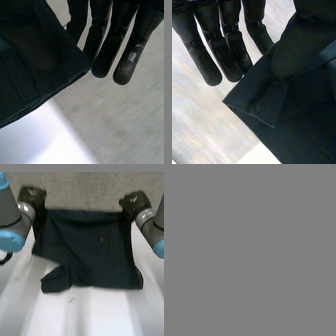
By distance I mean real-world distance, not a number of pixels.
The estimated distance from point column 245, row 38 to point column 183, row 96 is 336mm.
The distance from the camera to point column 183, row 96 is 504mm.
As far as I can tell, point column 226, row 129 is 543mm from the camera.
From the lens, point column 251, row 152 is about 552mm away.
The range from the camera to point column 245, row 38 is 540mm.
Point column 230, row 133 appears at a camera distance of 547mm.
Seen from the camera, point column 217, row 109 lies at a depth of 532mm.
